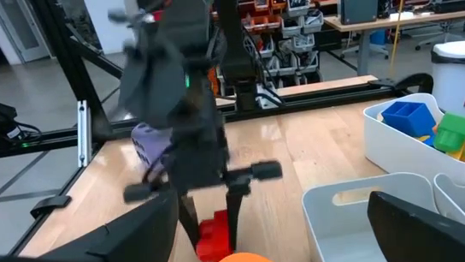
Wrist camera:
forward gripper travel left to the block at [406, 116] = 13.1in
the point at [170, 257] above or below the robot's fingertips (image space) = below
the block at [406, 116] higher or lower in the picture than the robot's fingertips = higher
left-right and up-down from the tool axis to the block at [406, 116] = 9.4in right; 1.5in down
